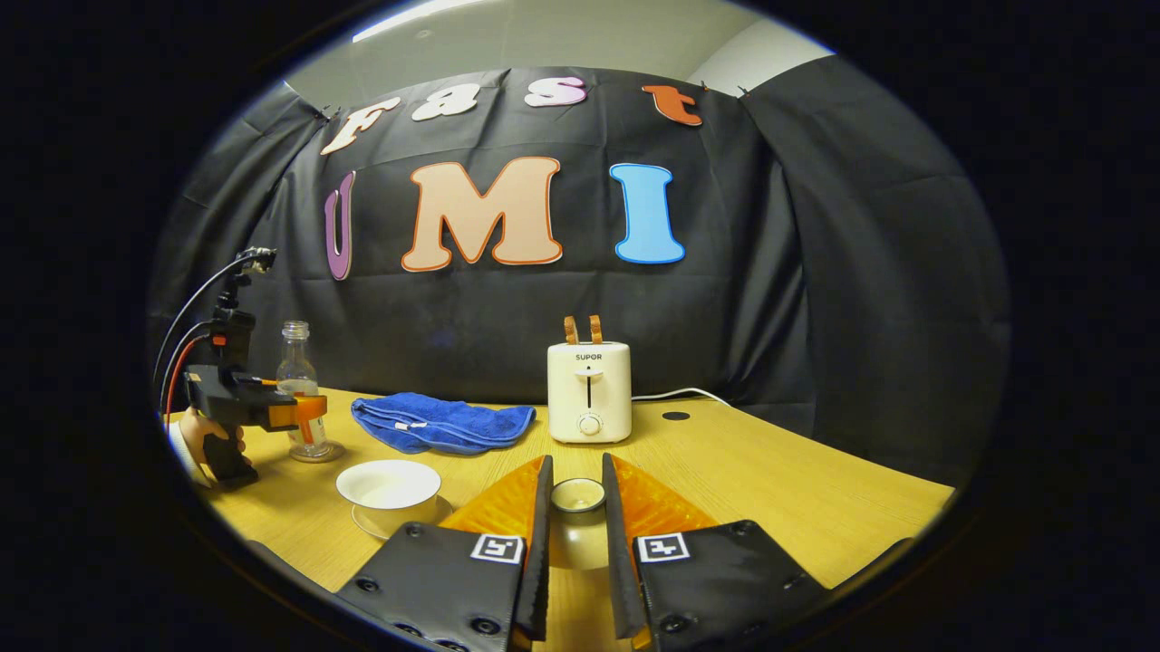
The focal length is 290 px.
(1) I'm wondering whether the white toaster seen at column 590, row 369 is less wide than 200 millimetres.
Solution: yes
